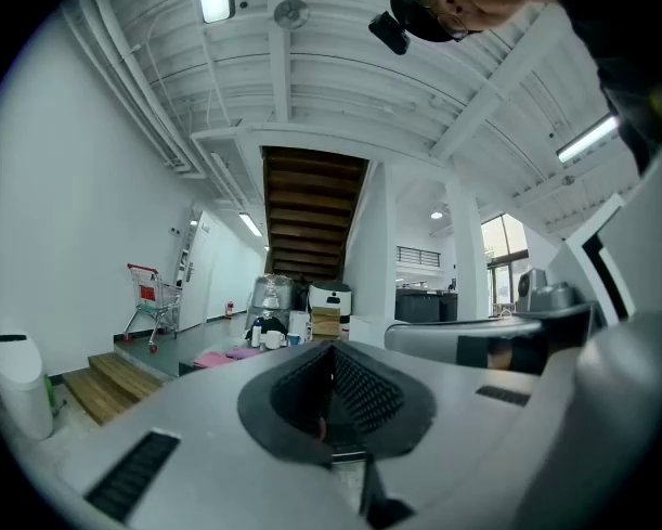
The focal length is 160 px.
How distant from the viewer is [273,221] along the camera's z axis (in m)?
2.399

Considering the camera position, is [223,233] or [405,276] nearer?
[223,233]

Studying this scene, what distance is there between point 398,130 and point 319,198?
1300 mm

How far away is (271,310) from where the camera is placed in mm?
1865

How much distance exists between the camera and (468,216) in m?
1.357

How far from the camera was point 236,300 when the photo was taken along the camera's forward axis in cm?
426.9

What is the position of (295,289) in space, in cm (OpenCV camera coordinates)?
(-49.5, 34.7, 221.7)

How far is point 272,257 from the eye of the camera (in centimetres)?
283.6

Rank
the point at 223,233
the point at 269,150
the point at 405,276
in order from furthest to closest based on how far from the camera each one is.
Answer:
the point at 405,276
the point at 223,233
the point at 269,150

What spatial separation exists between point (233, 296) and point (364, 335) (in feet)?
14.382

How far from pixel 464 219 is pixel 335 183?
1576mm

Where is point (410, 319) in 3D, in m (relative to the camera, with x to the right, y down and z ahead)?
(0.761, 0.526, 1.444)

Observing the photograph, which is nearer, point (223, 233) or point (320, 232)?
point (320, 232)

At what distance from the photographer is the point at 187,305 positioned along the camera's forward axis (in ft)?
7.035

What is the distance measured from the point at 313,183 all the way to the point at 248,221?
79.90 inches

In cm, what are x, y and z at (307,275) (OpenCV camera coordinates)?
(-46.4, 21.2, 314.3)

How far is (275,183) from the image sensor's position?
1946mm

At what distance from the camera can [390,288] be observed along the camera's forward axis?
1.338 meters

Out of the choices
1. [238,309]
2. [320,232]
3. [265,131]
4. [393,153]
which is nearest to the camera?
[265,131]

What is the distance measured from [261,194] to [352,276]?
1.973 meters

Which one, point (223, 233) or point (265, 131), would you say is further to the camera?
point (223, 233)

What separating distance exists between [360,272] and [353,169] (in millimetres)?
1305

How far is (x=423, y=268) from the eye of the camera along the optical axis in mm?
5819
